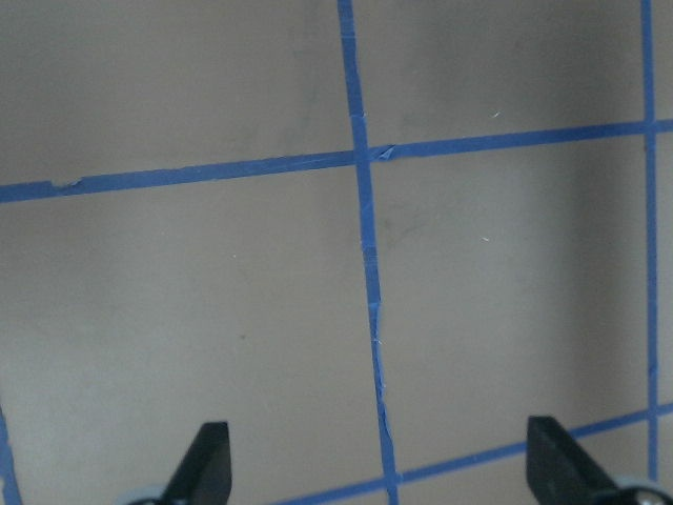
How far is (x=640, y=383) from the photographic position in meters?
0.407

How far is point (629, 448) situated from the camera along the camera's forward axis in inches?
16.17

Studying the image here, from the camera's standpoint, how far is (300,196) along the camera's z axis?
31.9 centimetres

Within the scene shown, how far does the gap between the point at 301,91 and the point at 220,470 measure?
242 millimetres

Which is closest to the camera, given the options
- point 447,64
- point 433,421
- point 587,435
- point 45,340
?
point 45,340

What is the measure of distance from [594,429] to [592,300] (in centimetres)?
10.9

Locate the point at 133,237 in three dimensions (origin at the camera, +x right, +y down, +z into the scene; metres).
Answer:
(-0.125, -0.010, 0.298)

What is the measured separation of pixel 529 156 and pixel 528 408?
0.639 feet

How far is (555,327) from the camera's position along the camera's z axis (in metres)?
0.379

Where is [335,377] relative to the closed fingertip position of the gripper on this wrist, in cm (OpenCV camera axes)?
(-1.4, 2.8, 18.0)

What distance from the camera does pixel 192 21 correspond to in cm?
29.2

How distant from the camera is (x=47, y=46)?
0.275 meters

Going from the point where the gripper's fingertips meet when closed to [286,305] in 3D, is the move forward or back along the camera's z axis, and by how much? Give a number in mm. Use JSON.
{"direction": "forward", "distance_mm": 166}

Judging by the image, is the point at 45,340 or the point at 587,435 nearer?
the point at 45,340

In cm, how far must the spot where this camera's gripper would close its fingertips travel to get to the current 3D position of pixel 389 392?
19.8

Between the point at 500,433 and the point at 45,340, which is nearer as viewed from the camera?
the point at 45,340

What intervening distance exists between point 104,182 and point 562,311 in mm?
337

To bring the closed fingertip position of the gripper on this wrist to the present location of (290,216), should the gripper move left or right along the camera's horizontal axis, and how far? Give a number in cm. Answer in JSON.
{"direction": "left", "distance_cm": 4.3}

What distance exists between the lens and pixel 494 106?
345 mm

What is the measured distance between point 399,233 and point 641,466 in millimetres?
304

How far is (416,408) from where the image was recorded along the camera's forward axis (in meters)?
0.359

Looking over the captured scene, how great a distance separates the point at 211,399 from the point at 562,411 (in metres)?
0.273

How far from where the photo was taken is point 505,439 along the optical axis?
1.250ft

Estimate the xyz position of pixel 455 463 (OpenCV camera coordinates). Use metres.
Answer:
(0.090, 0.160, 0.373)

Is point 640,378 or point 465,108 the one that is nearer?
point 465,108

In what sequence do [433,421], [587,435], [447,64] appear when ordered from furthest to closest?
[587,435], [433,421], [447,64]

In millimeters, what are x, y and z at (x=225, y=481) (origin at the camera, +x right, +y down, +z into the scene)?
(-32, 65, 140)
